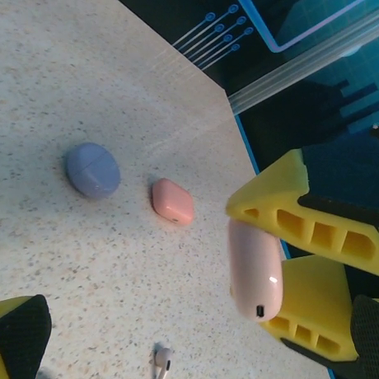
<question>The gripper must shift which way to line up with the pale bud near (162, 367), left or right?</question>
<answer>left</answer>
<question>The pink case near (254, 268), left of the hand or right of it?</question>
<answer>right</answer>
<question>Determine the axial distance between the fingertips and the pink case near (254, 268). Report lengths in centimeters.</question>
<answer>3.1 centimeters</answer>
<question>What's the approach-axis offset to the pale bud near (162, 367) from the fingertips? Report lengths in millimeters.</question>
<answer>99 millimeters</answer>
